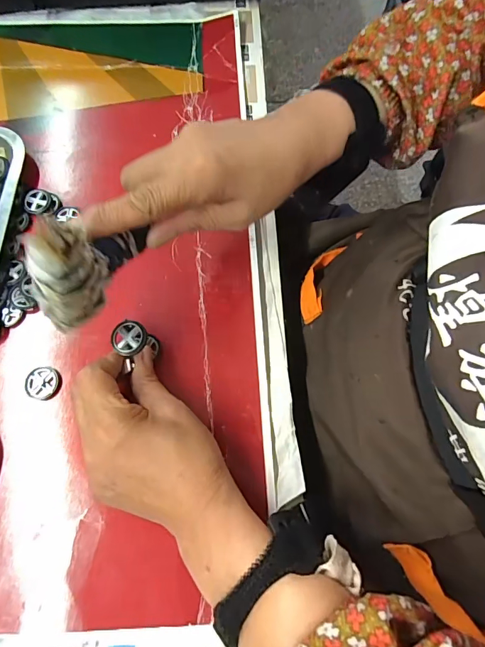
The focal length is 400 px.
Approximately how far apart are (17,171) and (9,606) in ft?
1.216

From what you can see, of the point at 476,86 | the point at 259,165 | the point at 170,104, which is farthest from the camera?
the point at 170,104

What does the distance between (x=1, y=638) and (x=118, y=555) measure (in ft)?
0.299

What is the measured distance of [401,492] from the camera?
0.296 meters

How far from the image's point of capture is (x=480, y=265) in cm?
21.6

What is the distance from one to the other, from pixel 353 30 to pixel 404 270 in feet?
4.737

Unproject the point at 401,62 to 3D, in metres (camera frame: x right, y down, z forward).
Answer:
(0.112, -0.186, 0.270)

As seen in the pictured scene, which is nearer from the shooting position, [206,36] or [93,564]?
[93,564]

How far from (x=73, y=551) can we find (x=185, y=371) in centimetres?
15.2

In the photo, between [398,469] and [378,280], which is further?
[378,280]

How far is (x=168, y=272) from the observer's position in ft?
1.216

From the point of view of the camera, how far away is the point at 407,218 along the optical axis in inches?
14.55

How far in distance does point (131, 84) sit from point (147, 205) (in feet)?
0.953

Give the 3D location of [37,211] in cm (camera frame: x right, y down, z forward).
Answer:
(-20.2, -11.1, 37.4)

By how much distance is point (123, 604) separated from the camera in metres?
0.298

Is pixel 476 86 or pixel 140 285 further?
pixel 140 285

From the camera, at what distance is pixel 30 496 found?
315 mm

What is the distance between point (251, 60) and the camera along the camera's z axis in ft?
1.465

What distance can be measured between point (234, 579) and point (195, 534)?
34 millimetres

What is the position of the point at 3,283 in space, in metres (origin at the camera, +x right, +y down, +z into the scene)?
(-0.220, -0.039, 0.354)

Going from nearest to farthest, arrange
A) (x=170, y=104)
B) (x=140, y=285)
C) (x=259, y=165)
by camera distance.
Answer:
(x=259, y=165)
(x=140, y=285)
(x=170, y=104)

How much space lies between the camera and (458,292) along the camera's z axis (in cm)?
22.4

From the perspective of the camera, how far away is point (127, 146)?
1.321 feet
